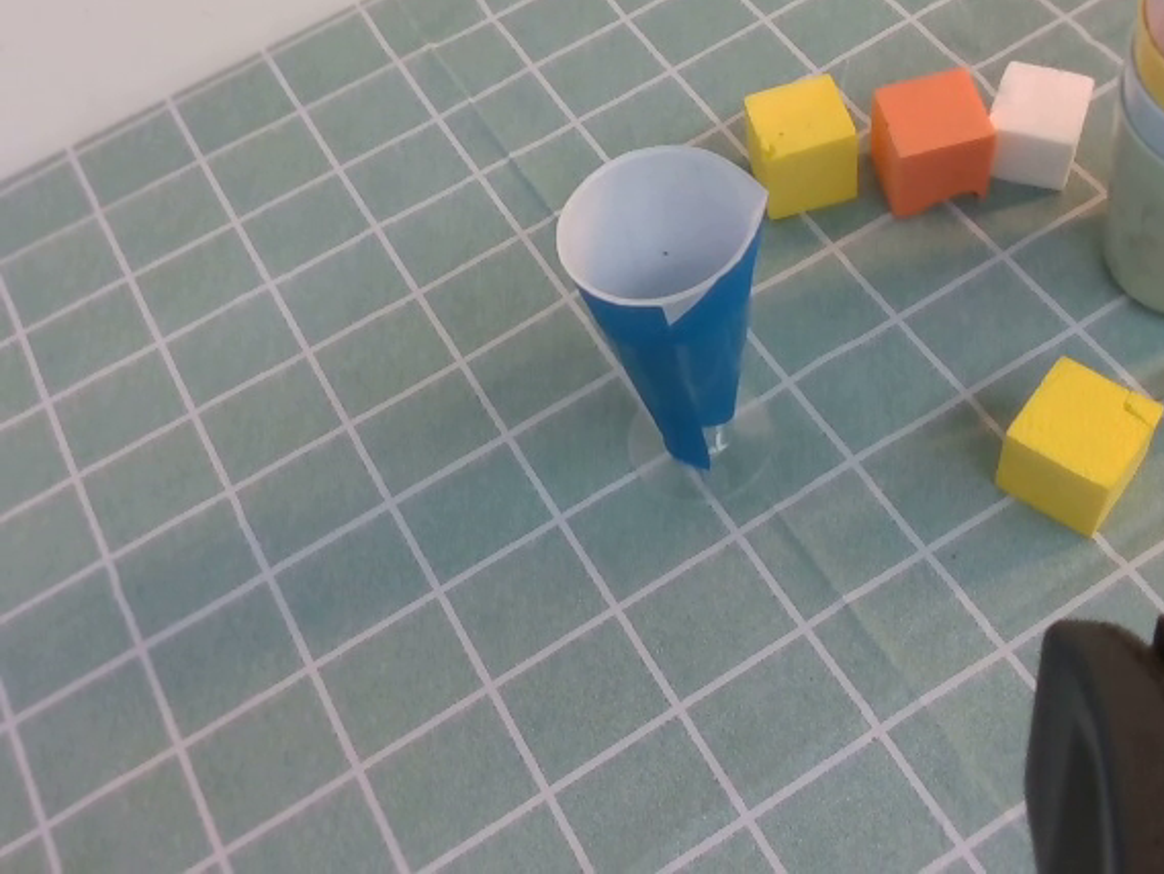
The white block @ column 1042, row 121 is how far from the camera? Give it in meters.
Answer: Approximately 0.458 meters.
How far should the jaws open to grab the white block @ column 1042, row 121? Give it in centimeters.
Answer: Close to 3.2 centimeters.
